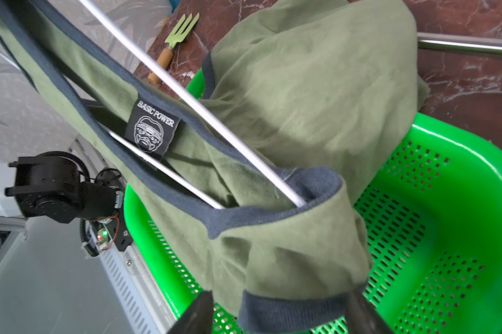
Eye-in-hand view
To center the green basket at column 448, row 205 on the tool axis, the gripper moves 150 millimeters to the right and 27 millimeters down.
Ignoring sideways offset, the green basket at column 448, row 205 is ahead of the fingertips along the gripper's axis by 106 millimeters.
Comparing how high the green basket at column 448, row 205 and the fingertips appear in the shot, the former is higher.
